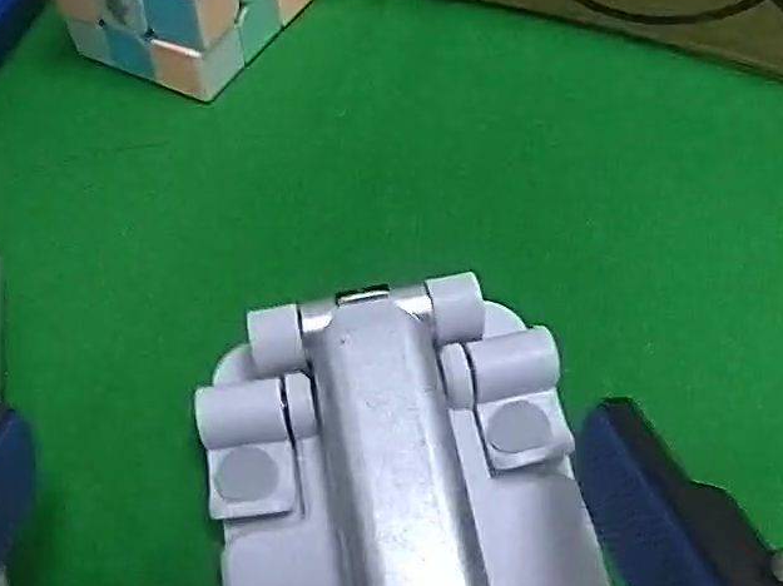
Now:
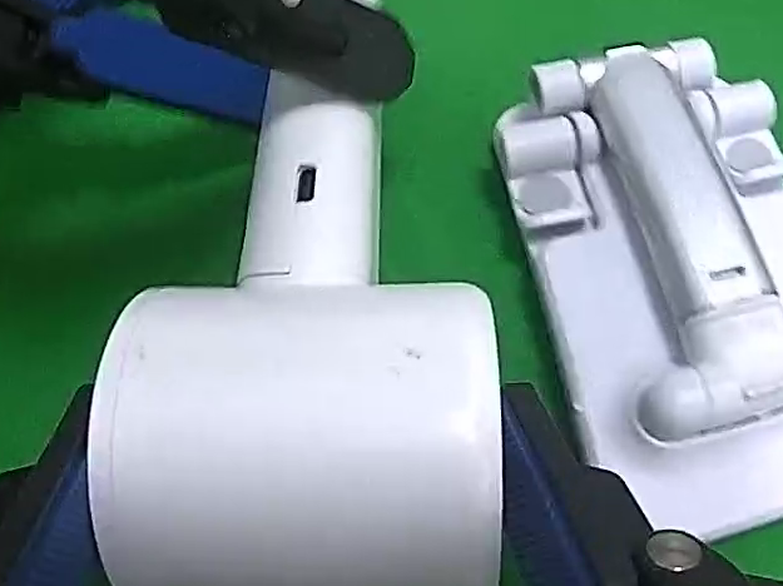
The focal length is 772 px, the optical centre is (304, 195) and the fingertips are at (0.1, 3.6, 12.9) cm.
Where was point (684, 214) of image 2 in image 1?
[389, 537]
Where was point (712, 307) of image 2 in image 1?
out of view
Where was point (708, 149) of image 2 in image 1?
[450, 432]
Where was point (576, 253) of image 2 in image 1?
[267, 555]
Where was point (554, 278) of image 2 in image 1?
[235, 584]
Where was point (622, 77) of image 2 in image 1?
[346, 340]
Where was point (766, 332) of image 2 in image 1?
out of view
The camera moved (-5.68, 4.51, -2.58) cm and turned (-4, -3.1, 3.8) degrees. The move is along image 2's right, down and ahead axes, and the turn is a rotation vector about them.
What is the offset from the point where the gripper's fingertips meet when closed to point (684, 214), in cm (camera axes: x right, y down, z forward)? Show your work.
Same point in image 1: (389, 537)
Lens distortion: noticeable, but triangulation still works here
Corrected for the turn = (389, 537) rotated by (4, 3.1, -3.8) degrees = (449, 469)
Disparity in y = 469 - 214 = 255 px
Pixels from centre = 469 - 195 = 274 px
Depth = (focal length * move down - pixels from centre * move ahead) / disparity = (772 * 4.51 - 274 * (-2.58)) / 255 = (3481.72 - (-706.92)) / 255 = 4188.64 / 255 = 16.4 cm
Right of the camera ≈ 8.9 cm
Down from the camera ≈ 0.4 cm
Offset = (right, down, depth) - fingertips = (8.9, 0.4, 16.4) - (0.1, 3.6, 12.9) = (8.8, -3.2, 3.5) cm
Is that point where the fingertips would close? no
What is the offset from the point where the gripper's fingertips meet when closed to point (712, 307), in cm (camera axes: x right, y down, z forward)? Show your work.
Same point in image 1: out of view, so can't triangulate
Depth ≈ 14.2 cm
Right of the camera ≈ 8.4 cm
Down from the camera ≈ 2.3 cm
Offset = (right, down, depth) - fingertips = (8.4, 2.3, 14.2) - (0.1, 3.6, 12.9) = (8.3, -1.3, 1.3) cm
Is that point where the fingertips would close? no
